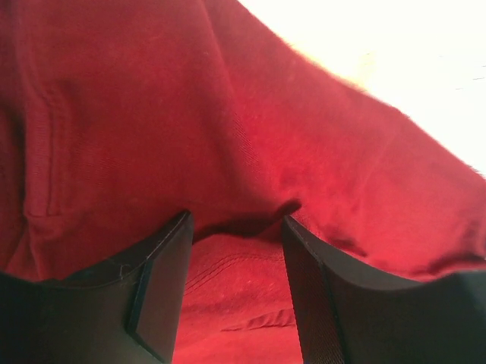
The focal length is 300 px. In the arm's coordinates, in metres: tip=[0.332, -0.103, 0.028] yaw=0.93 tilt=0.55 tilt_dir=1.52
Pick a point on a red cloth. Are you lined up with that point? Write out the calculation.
Red cloth: at (147, 110)
Where the gripper would land: (227, 211)
Gap right in the picture ≈ -0.030 m
Gap up in the picture ≈ 0.056 m
Picture right, in the arm's axes = (cos(yaw), sin(yaw)) = (cos(0.93), sin(0.93)) = (0.598, 0.802)
Picture up, in the arm's axes = (-sin(yaw), cos(yaw)) = (-0.802, 0.598)
Move = gap right · picture right + gap up · picture up = -0.030 · (0.598, 0.802) + 0.056 · (-0.802, 0.598) = (-0.063, 0.009) m
Goal = tip + move = (0.332, -0.103) + (-0.063, 0.009) = (0.269, -0.094) m
Distance to move = √((-0.063)² + 0.009²) = 0.064 m
Lined up (within 0.02 m)? 0.064 ≥ 0.02, so no
